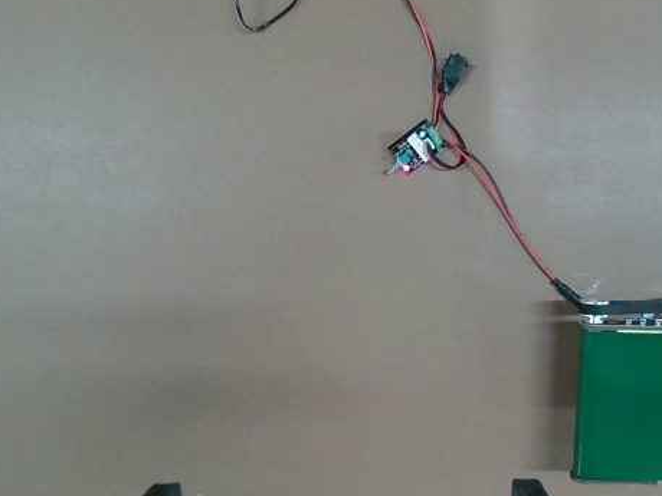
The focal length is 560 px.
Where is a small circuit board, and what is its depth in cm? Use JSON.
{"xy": [415, 148], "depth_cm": 56.6}
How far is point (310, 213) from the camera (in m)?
0.58
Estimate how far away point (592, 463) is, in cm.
54.1
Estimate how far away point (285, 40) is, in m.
0.56
